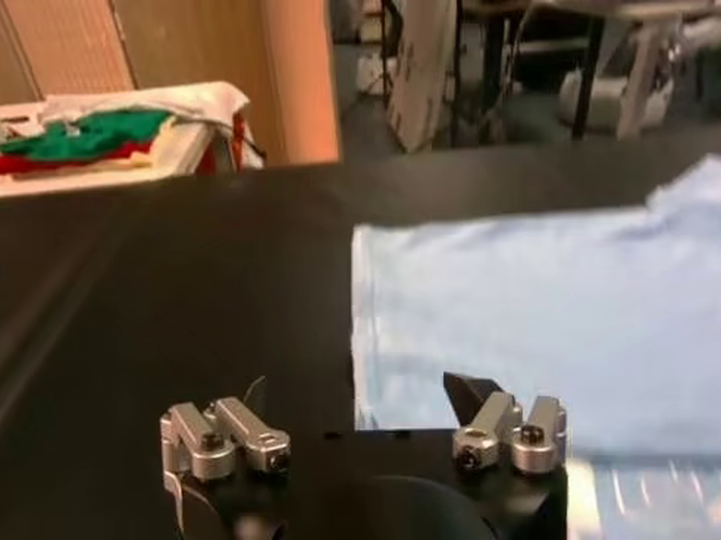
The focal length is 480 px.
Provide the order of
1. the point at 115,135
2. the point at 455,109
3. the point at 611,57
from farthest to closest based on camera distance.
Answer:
the point at 611,57 → the point at 455,109 → the point at 115,135

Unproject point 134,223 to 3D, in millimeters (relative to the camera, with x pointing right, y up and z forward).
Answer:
(-266, 54, 554)

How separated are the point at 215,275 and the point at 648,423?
0.364m

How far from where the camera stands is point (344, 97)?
374.0 centimetres

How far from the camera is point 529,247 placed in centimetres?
45.5

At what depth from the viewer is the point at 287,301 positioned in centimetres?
41.8

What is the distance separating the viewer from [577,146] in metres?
0.646

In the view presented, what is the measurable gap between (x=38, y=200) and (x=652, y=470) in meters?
0.722

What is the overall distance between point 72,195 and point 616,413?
0.665 m

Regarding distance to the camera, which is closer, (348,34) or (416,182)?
(416,182)

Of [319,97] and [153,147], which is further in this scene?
[319,97]

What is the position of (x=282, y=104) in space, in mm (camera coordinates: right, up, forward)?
(-309, 652, 1893)

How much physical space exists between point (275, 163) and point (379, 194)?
1542 mm

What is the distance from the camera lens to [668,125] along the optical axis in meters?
2.894

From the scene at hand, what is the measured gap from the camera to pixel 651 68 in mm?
1660

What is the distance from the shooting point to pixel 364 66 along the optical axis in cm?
380.8

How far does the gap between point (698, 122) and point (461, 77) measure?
158.5cm

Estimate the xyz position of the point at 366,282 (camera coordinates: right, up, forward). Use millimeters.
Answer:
(5, -11, 431)

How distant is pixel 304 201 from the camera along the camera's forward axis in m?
0.570

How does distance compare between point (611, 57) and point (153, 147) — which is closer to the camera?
point (153, 147)

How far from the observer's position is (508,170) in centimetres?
60.0

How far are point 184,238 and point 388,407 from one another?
31.6cm

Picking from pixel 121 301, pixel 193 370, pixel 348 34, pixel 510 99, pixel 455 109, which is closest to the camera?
pixel 193 370
